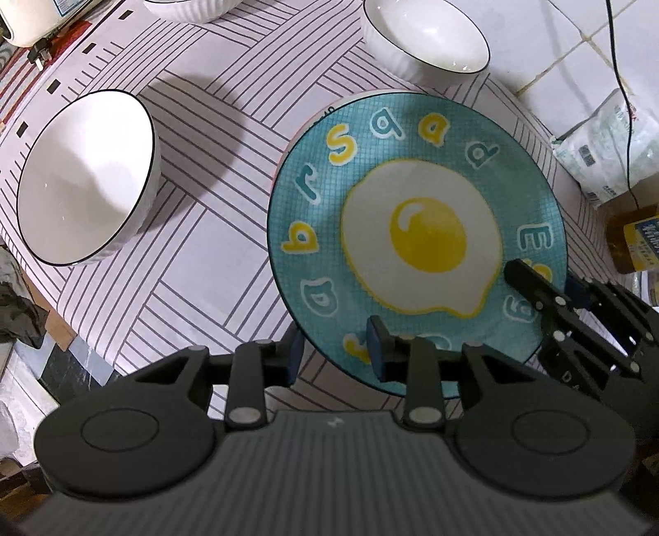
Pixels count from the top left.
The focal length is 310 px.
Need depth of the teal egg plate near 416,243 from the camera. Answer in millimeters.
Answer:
Around 190mm.
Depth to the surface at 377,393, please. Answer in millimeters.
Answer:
Approximately 204mm.
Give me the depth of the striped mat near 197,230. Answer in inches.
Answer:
7.7in or so.
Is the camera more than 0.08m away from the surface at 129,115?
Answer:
yes
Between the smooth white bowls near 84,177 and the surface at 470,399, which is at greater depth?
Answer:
That would be the smooth white bowls near 84,177.
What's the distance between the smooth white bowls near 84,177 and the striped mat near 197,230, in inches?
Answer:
Straight line: 4.6in.
